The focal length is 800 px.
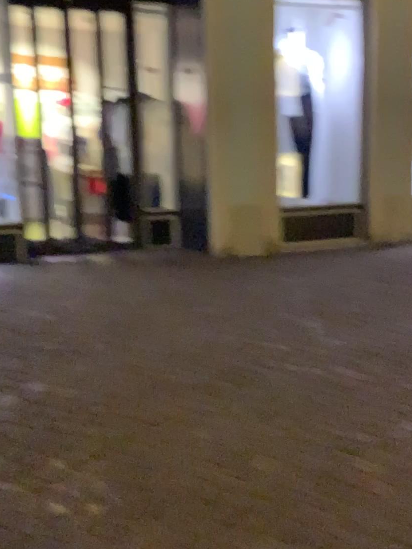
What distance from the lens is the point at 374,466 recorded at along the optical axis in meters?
2.84

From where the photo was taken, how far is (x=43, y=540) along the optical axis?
7.59 ft

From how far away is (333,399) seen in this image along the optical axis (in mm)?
3446

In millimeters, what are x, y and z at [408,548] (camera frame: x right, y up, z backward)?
(596, -806, -2345)

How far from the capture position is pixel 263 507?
2.54 m

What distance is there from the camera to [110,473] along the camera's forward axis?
2.72 m

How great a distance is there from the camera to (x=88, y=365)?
3738 mm

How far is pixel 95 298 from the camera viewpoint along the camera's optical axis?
4890mm

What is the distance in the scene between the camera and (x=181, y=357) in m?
3.91

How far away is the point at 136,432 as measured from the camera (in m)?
3.05
